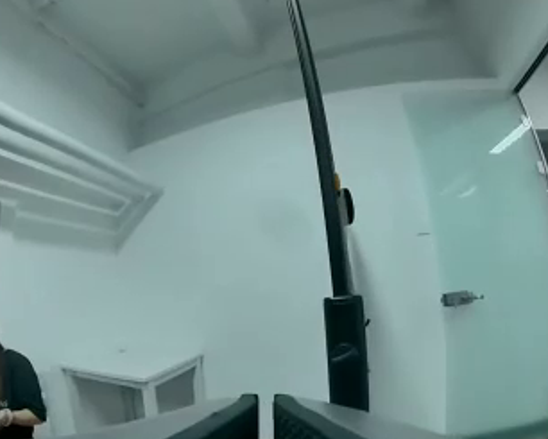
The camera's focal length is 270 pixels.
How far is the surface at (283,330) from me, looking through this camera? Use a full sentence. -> Seen from the camera, the surface at (283,330) lies at a depth of 1.640 m.
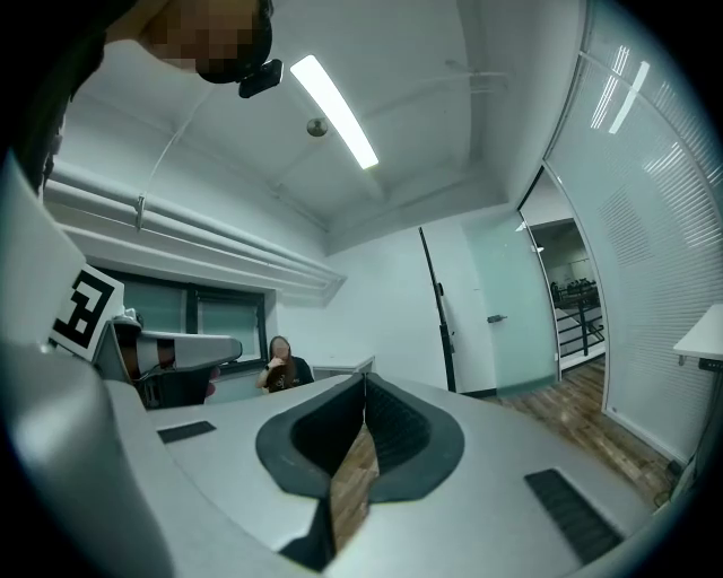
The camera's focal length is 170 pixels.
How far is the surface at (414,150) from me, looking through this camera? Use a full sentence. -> Seen from the camera, the surface at (414,150) lies at a depth of 2.080 m.
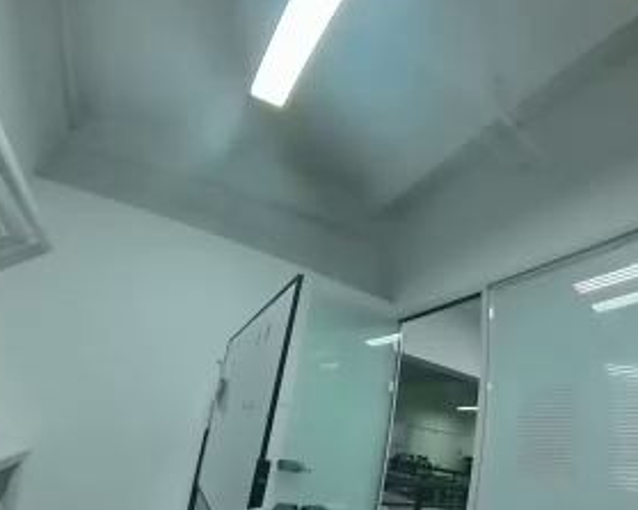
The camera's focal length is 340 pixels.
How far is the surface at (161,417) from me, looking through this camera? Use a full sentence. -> Seen from the camera, the surface at (161,417) lies at a depth of 1.896 m.
